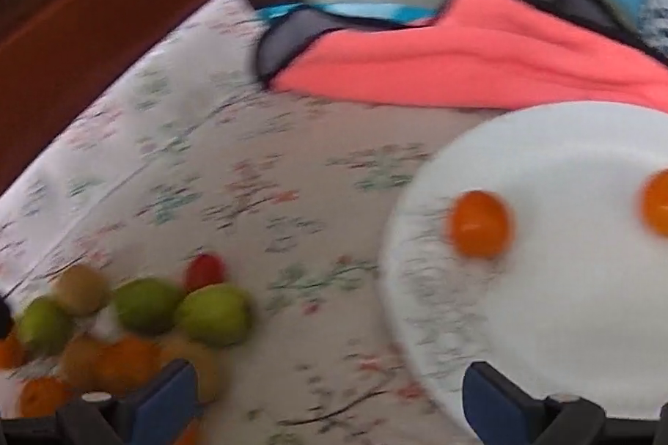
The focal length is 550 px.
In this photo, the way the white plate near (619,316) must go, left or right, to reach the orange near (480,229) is left.
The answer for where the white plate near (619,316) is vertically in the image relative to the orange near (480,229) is down.
